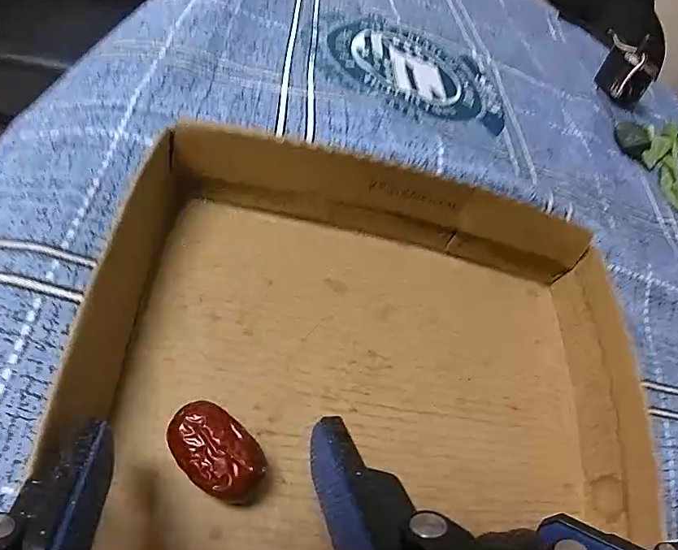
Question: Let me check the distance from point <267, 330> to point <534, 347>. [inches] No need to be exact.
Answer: 5 in

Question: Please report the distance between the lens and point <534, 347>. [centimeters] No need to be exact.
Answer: 22 cm

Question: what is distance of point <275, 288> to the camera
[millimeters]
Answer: 187 mm

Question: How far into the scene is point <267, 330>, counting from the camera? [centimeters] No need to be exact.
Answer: 18 cm

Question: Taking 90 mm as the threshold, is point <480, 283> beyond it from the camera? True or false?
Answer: True

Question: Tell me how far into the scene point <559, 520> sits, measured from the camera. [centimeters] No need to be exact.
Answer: 14 cm

